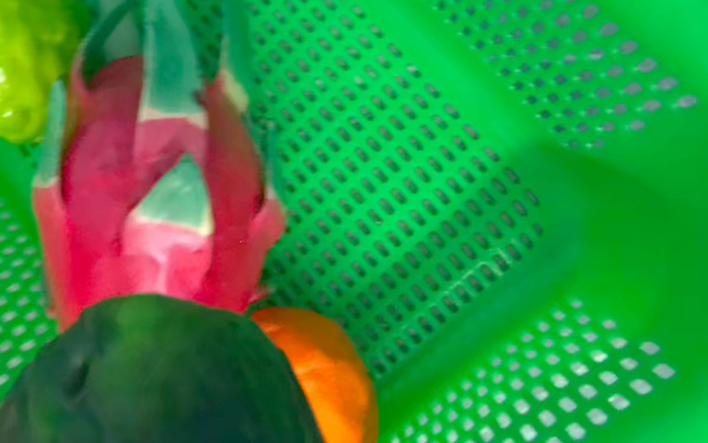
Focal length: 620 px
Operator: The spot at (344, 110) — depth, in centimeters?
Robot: It's roughly 29.0 centimeters from the lens.
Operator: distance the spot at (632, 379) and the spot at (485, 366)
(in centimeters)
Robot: roughly 6.4 centimeters
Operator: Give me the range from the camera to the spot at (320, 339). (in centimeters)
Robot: Estimated at 25.0 centimeters.
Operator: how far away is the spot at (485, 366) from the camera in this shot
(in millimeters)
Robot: 276 millimeters.
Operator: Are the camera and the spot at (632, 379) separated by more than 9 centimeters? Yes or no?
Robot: yes
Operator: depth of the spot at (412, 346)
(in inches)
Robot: About 11.5 inches.
